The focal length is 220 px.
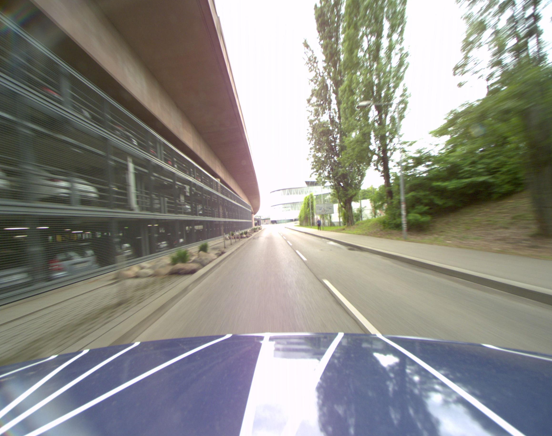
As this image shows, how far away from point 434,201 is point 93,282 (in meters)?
18.5

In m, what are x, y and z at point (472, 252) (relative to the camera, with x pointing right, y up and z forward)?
(7.74, -1.38, 8.87)

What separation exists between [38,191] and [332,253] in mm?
10851

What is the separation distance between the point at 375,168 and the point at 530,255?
1236 cm

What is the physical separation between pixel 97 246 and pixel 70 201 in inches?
56.6

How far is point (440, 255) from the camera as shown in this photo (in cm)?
859

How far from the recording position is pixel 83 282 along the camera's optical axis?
5.70m

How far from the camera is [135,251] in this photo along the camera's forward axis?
805 centimetres

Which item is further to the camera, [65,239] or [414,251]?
[414,251]

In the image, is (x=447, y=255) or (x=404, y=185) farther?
(x=404, y=185)

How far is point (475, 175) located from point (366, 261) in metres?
9.81

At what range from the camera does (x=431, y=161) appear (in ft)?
49.8

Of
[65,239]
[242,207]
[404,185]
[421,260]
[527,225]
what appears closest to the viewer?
[65,239]

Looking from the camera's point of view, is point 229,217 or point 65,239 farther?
point 229,217

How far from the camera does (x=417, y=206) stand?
1701 centimetres

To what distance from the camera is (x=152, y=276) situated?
21.0 feet

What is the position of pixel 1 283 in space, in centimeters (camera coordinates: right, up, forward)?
(-566, -135, 421)

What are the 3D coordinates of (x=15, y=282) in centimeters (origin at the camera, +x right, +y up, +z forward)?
(-591, -147, 464)

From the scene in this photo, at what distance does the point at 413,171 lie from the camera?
16.9 meters

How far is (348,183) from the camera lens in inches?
1027

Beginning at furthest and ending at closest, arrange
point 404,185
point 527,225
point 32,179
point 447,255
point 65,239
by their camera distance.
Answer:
point 404,185
point 527,225
point 447,255
point 65,239
point 32,179

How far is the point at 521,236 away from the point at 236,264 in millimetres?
11578

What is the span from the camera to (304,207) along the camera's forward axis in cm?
5996
